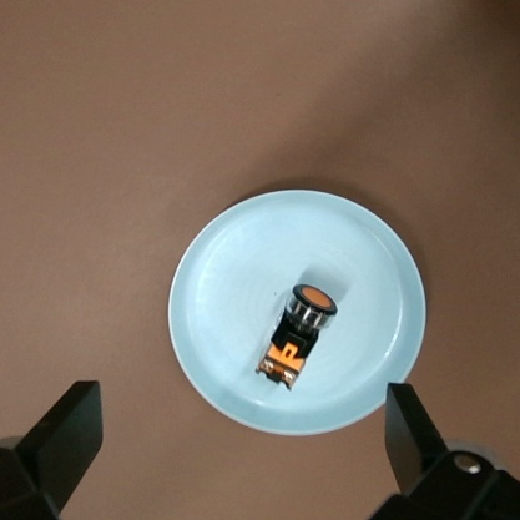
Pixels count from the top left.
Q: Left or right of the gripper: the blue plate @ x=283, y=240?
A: right
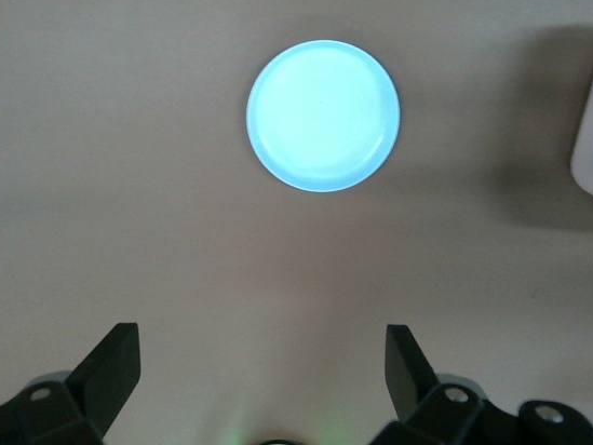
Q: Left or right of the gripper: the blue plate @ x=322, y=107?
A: right
